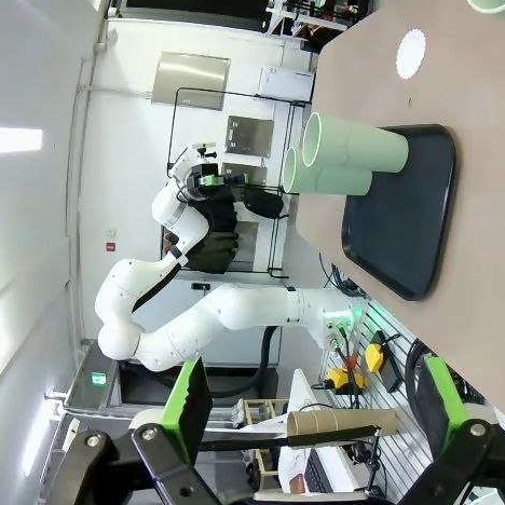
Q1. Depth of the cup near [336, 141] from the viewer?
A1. Looks like 0.562 meters.

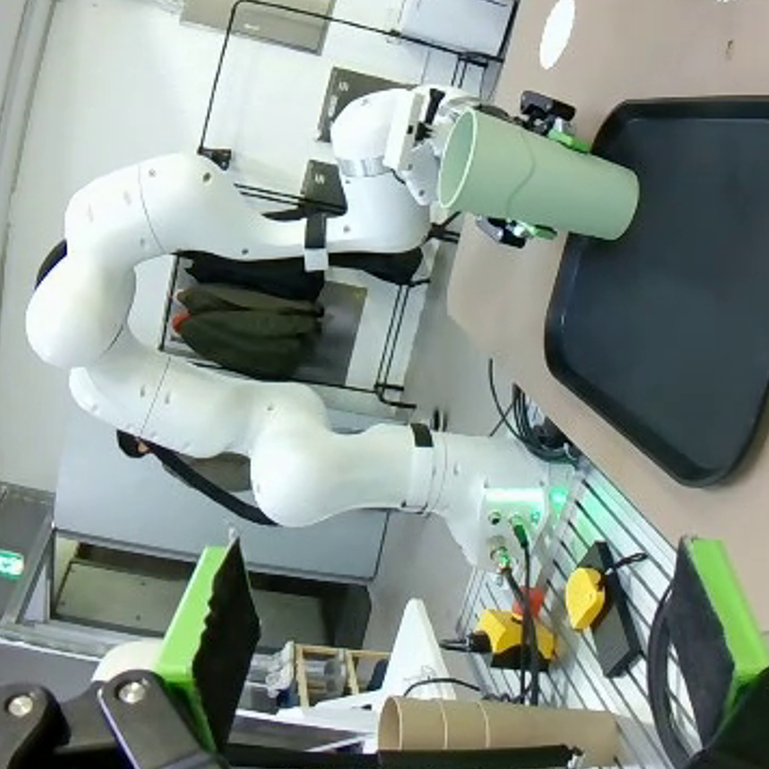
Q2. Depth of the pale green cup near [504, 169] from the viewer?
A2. Looks like 0.620 meters.

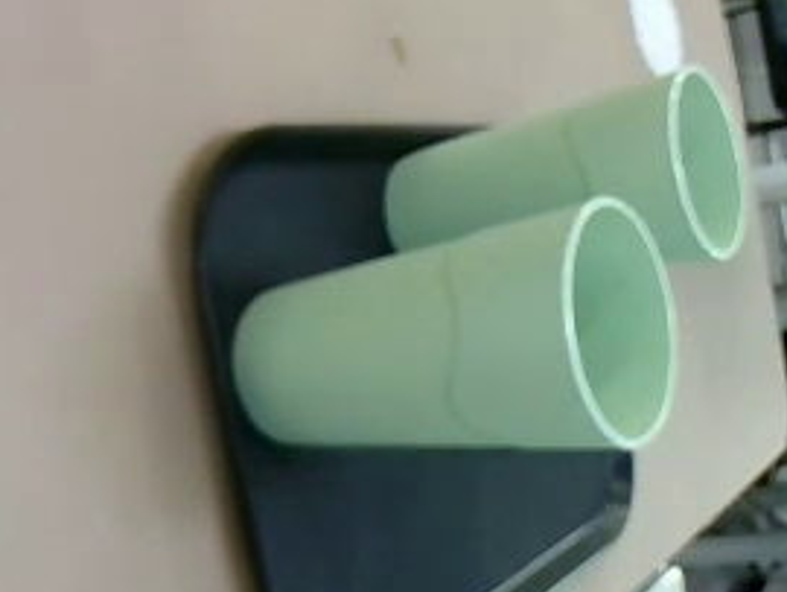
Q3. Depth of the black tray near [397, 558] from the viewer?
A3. Looks like 0.491 meters.

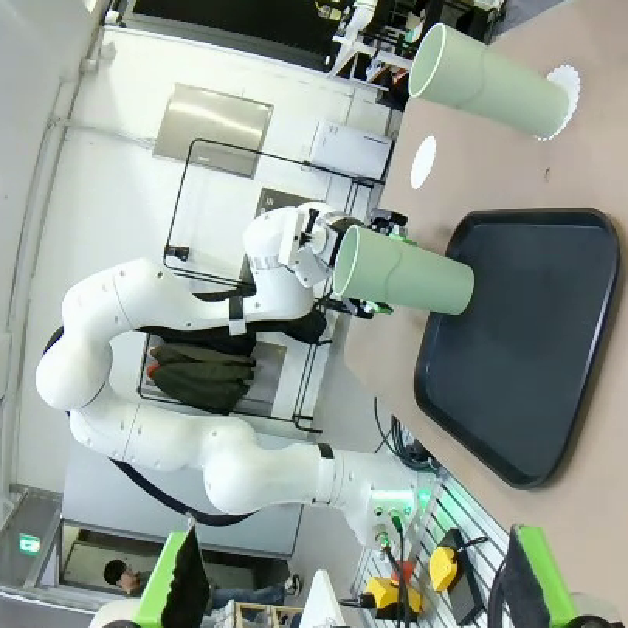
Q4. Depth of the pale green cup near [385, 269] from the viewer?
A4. Looks like 0.624 meters.

